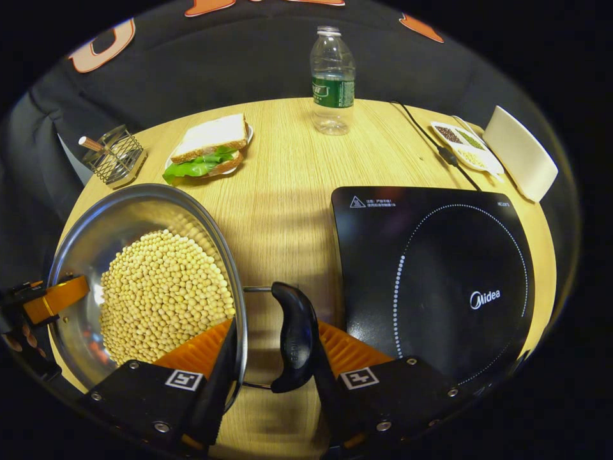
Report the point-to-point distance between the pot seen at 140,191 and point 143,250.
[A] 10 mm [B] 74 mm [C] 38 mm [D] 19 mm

B

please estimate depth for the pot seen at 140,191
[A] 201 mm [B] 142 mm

B

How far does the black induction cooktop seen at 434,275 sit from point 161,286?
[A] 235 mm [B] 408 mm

A

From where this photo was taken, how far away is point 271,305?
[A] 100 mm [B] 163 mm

B

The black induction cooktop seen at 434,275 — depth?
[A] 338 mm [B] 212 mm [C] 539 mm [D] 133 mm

D

